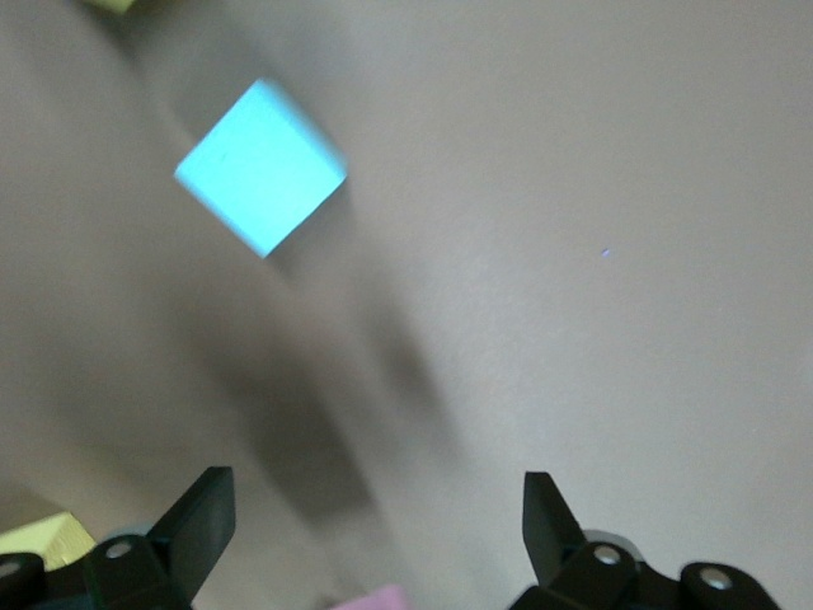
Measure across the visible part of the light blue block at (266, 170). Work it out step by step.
Actual size ≈ 5.8 cm
Edge pixels: (219, 124), (309, 213)
Size in pixels = √((309 - 219)² + (213 - 124)²) = 127 px
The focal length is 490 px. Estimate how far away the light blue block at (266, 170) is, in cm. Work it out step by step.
Distance = focal length × actual size / size in pixels = 490 × 5.8 / 127 = 22.4 cm
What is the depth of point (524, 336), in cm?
36.2
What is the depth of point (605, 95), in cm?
29.9
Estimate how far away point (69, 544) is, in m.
0.372
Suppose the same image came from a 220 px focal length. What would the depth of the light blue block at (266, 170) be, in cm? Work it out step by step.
Distance = focal length × actual size / size in pixels = 220 × 5.8 / 127 = 10.0 cm
